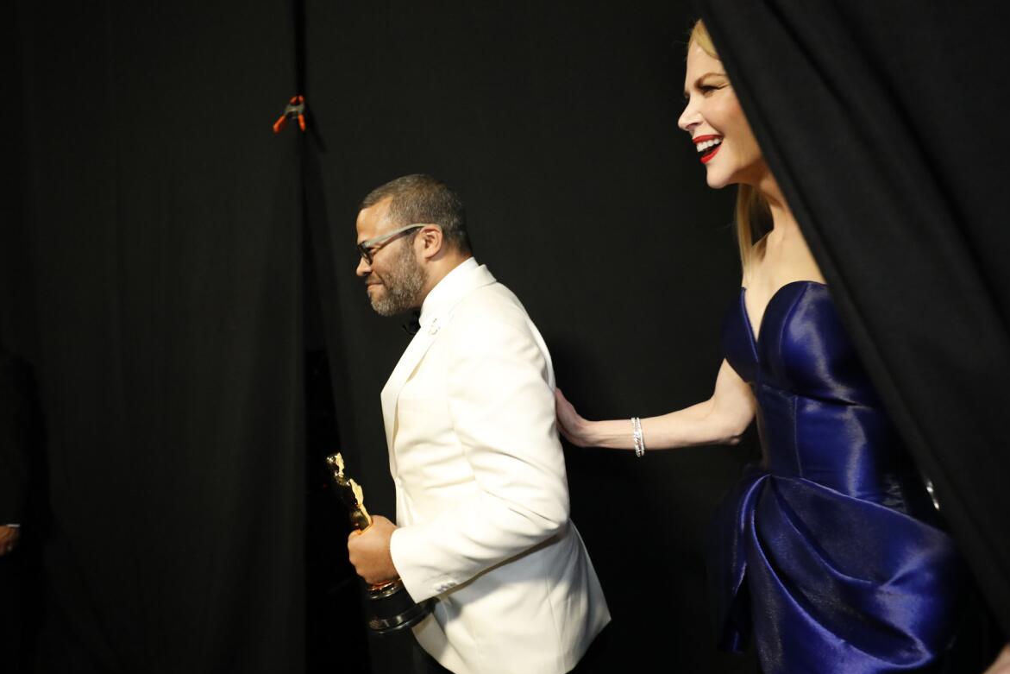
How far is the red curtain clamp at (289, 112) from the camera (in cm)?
223.8
